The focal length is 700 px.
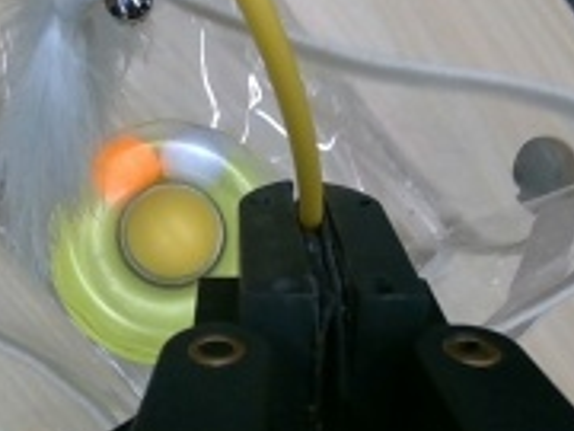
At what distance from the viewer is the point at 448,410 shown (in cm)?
6.4

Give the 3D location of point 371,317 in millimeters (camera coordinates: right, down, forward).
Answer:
(9, 12, 80)

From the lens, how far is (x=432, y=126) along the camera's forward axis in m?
0.429

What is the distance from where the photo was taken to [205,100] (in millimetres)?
389

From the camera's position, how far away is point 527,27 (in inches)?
17.79

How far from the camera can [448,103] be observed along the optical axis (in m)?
0.432

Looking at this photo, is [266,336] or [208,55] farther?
[208,55]

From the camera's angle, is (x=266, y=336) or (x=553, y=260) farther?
(x=553, y=260)

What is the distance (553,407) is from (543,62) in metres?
0.430

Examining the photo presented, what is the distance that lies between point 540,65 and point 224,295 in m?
0.412

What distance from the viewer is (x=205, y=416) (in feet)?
0.205

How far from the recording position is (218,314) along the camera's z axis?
90 millimetres

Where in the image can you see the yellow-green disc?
(151, 241)

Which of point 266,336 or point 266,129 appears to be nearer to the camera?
point 266,336

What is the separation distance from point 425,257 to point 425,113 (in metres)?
0.087

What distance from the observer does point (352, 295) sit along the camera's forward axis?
83 millimetres

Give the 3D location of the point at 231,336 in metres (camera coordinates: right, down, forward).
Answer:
(-0.006, 0.013, 0.075)

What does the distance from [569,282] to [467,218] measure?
0.225 meters
